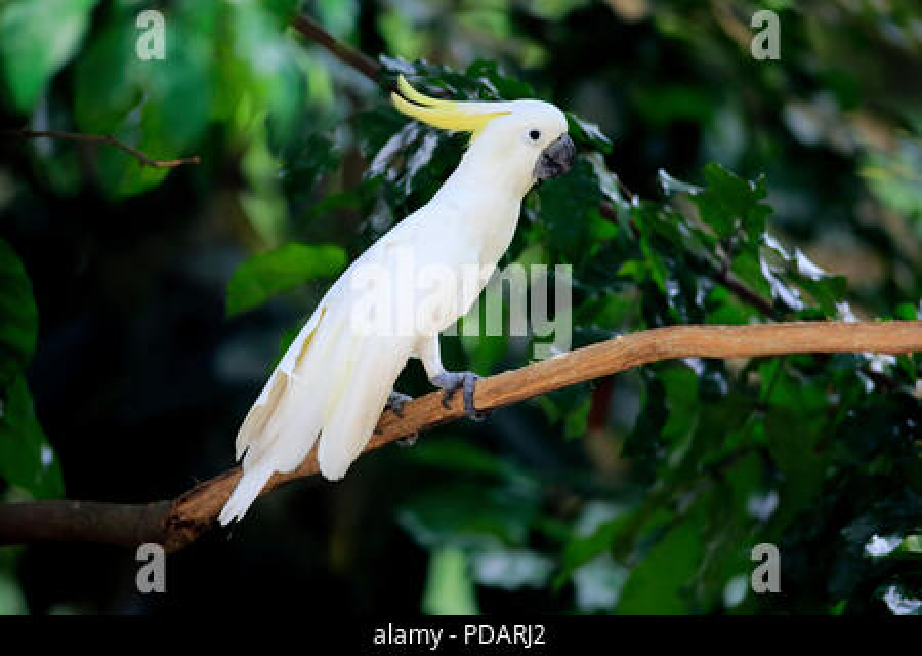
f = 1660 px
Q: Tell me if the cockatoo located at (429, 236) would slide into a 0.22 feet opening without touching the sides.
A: No
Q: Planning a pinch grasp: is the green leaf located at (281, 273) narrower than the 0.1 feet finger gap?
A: No
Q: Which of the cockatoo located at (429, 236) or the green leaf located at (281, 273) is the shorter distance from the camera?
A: The cockatoo
